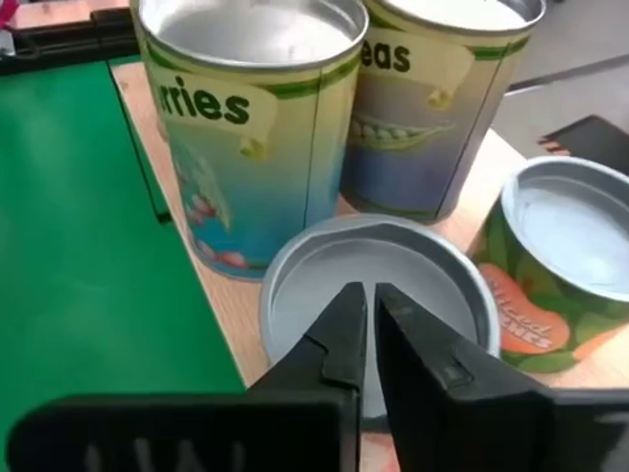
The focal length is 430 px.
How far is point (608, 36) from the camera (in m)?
2.828
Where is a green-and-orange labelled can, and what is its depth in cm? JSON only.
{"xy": [582, 253], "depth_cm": 14.2}
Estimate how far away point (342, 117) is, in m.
0.145
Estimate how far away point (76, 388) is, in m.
0.299
